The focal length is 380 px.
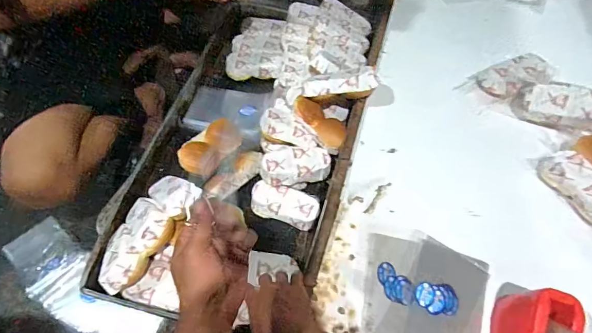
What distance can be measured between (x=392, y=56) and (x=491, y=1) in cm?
42.8

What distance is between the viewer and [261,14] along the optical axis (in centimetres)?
106.9

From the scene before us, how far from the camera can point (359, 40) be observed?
0.948 meters

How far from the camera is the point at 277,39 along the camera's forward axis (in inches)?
39.40

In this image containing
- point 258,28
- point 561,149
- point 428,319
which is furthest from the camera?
point 258,28

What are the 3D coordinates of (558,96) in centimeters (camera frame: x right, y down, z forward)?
(50.7, -13.6, 73.6)

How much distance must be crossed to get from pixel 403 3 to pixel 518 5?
0.350 meters

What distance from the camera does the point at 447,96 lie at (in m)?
0.821

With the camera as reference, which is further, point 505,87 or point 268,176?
point 505,87

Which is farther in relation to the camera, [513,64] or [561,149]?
[513,64]

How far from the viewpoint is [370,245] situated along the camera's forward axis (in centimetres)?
62.8

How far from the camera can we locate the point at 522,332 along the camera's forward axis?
51.0cm

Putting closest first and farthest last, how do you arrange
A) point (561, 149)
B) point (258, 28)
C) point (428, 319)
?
point (428, 319) → point (561, 149) → point (258, 28)

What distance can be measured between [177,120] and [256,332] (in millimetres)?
519

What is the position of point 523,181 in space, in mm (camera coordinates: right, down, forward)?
(437, 29, 730)

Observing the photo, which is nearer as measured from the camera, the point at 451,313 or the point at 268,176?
the point at 451,313

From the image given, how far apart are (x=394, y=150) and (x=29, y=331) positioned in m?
0.775

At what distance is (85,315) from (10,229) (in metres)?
0.296

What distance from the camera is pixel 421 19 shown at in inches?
38.03

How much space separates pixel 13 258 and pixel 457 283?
2.965 ft

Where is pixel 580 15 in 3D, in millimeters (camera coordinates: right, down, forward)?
(772, -409, 1031)

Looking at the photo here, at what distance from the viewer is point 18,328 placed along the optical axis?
28.13 inches

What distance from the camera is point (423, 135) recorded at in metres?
0.776
